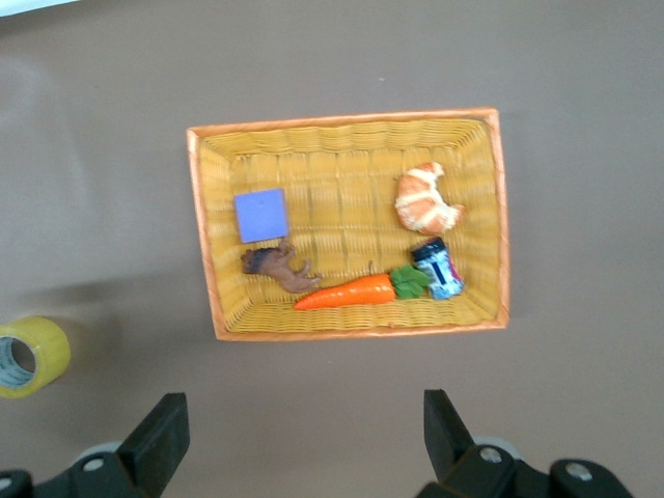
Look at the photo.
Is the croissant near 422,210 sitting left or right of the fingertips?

right

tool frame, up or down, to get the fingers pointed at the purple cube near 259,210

up

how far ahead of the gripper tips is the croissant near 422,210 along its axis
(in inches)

14.5

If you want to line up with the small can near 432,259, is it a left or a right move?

right

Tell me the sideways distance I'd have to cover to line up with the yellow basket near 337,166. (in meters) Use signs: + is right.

0.019

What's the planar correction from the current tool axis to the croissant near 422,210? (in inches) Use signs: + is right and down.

5.1, -2.8

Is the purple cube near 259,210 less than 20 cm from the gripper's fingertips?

no

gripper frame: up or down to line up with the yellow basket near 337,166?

up

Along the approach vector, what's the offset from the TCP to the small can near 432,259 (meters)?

0.369

